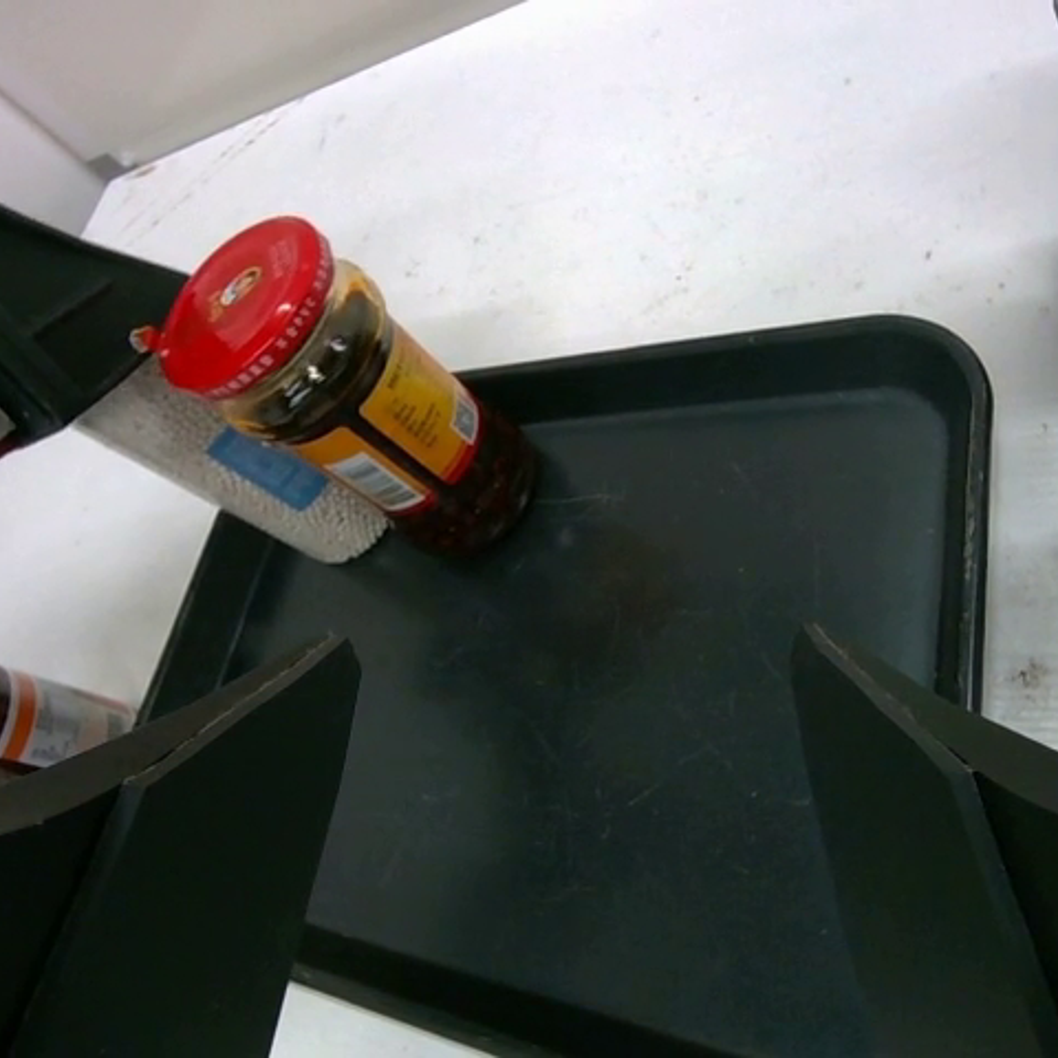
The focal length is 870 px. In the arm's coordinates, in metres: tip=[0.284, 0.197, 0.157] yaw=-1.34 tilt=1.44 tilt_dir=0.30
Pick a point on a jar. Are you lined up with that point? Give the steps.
Jar: at (281, 331)
Spot straight below the gripper: (811, 815)
Error right in the image ≈ -0.096 m
Error up in the image ≈ 0.119 m
Image right, in the arm's axes = (cos(yaw), sin(yaw)) = (cos(-1.34), sin(-1.34)) = (0.229, -0.973)
Image up, in the arm's axes = (-sin(yaw), cos(yaw)) = (0.973, 0.229)
Move = error right · image right + error up · image up = -0.096 · (0.229, -0.973) + 0.119 · (0.973, 0.229) = (0.094, 0.121) m
Goal = tip + move = (0.284, 0.197) + (0.094, 0.121) = (0.378, 0.318) m
Length of the move = √(0.094² + 0.121²) = 0.153 m
Lined up (within 0.02 m)? 0.153 ≥ 0.02, so no
